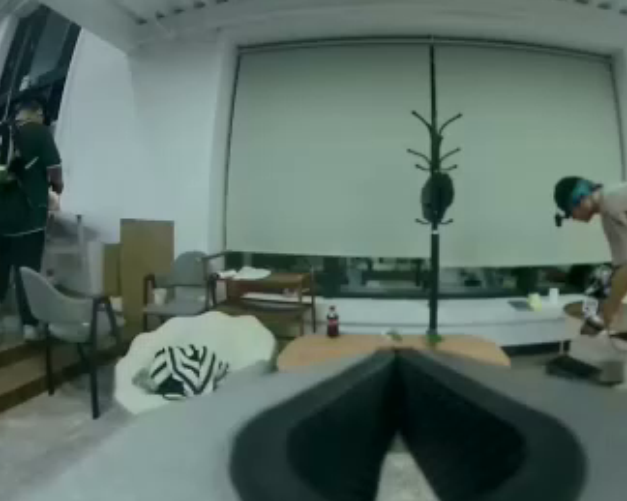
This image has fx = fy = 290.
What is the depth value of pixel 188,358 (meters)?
1.49
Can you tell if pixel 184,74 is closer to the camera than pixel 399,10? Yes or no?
no
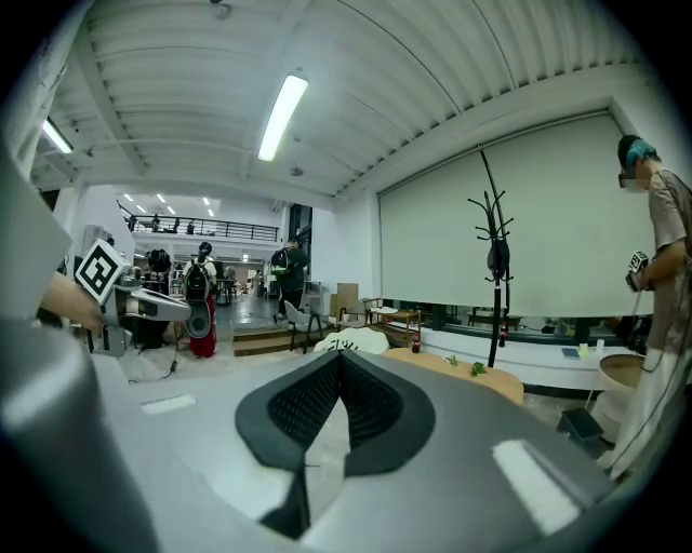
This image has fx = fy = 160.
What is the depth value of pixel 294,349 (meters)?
2.22
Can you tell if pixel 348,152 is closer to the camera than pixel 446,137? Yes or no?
no
